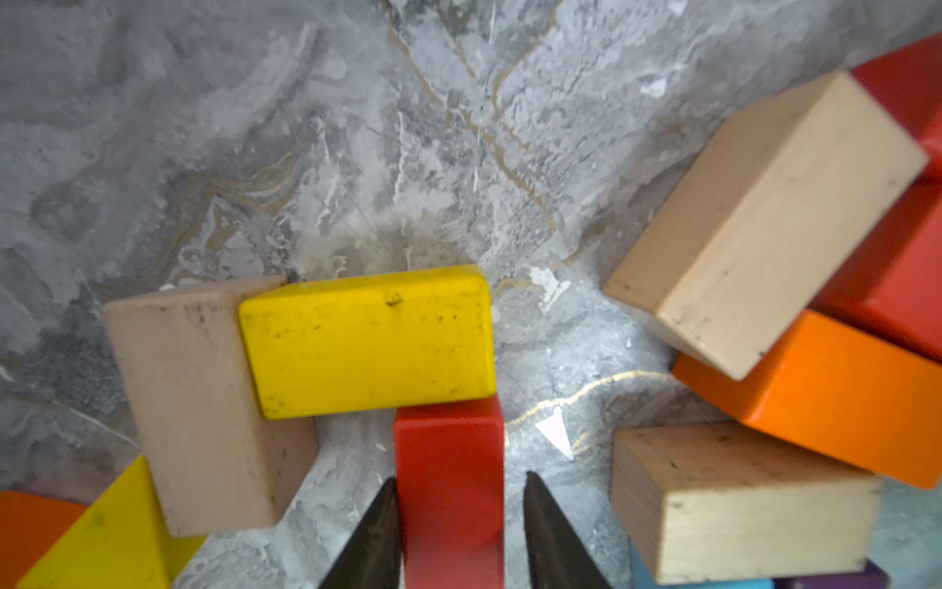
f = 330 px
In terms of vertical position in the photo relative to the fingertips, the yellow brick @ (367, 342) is further up.
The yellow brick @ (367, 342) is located 51 millimetres from the end effector's fingertips.
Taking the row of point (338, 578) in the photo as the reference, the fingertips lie above it.
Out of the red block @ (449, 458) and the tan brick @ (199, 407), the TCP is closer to the red block.
